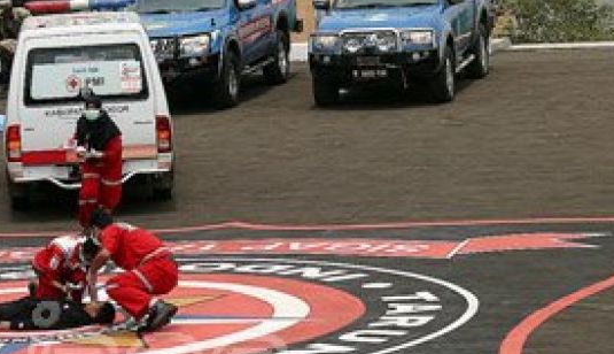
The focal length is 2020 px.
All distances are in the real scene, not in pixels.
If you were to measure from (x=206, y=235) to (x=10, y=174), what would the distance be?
8.92 ft

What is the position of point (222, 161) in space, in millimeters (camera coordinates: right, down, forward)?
(-1067, -195, 25405)

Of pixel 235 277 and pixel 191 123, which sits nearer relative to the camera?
pixel 235 277

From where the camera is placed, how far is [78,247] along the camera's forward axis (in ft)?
51.6

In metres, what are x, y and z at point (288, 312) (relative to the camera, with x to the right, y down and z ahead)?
(-0.15, 1.08, 16.21)

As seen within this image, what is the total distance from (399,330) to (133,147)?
714 cm

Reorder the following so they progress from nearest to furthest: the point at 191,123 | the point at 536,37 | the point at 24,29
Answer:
the point at 24,29 < the point at 191,123 < the point at 536,37

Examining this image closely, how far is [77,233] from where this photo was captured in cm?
2058

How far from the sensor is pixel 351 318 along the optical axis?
15889mm

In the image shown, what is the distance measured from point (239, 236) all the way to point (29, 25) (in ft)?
13.9

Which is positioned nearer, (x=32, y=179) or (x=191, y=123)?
(x=32, y=179)

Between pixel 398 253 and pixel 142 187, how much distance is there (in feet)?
14.6

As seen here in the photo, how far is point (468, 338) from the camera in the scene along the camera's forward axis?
49.1ft

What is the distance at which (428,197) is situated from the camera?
21998 mm

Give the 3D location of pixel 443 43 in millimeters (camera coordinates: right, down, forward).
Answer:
(1981, -1941, 29536)

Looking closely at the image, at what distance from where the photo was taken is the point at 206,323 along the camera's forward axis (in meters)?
15.9

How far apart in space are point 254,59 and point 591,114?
623cm

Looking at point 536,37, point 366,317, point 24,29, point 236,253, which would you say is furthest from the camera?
point 536,37

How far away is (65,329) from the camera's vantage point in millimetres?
15784

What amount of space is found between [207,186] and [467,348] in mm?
9320

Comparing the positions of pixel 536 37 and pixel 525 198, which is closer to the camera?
pixel 525 198

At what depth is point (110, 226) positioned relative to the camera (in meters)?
15.6

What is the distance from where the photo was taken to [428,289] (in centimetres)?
1698
